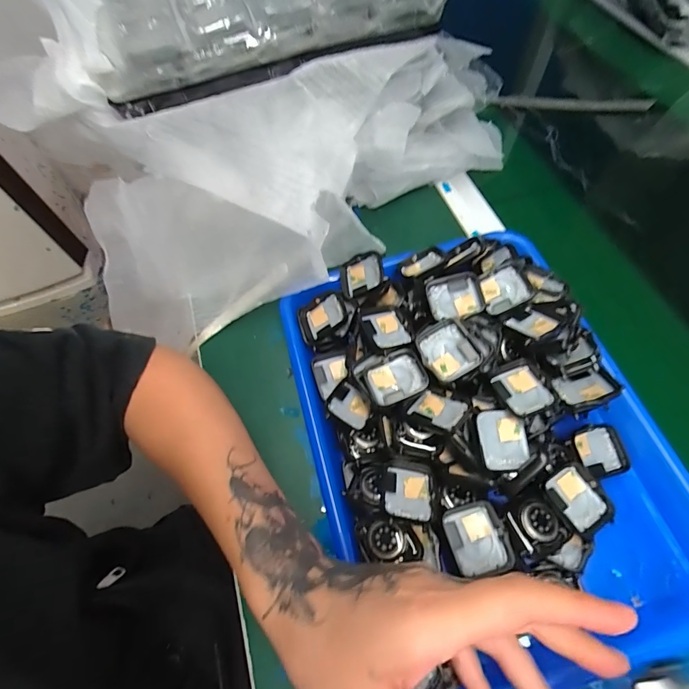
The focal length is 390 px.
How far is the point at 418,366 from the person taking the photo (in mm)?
292

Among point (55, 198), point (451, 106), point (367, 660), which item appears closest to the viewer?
point (367, 660)

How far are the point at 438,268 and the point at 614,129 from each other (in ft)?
1.797

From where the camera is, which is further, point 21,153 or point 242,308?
point 21,153

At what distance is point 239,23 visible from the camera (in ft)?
0.985

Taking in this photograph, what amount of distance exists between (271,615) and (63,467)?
0.578 feet

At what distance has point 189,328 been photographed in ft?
1.394

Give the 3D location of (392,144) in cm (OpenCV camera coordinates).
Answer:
(4.3, -17.6, 34.4)

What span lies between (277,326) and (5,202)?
1.168 metres

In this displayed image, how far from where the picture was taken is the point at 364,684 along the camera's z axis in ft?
0.539

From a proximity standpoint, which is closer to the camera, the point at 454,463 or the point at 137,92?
the point at 454,463

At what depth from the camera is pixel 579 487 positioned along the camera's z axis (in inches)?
11.06

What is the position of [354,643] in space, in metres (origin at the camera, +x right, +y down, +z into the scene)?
(0.004, 0.131, 0.170)

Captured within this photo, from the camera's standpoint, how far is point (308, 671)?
6.83 inches

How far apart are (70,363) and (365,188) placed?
1.044ft

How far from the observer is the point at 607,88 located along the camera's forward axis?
2.046 feet

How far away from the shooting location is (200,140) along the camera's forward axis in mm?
304

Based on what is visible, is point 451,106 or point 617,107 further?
point 617,107

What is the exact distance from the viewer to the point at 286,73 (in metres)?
0.319

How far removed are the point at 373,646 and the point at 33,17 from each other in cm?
50.5

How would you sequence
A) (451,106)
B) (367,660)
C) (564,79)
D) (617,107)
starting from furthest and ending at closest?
1. (564,79)
2. (617,107)
3. (451,106)
4. (367,660)

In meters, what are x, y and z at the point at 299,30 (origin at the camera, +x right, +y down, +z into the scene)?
(-0.036, -0.251, 0.312)

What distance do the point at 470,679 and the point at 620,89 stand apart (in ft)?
2.575
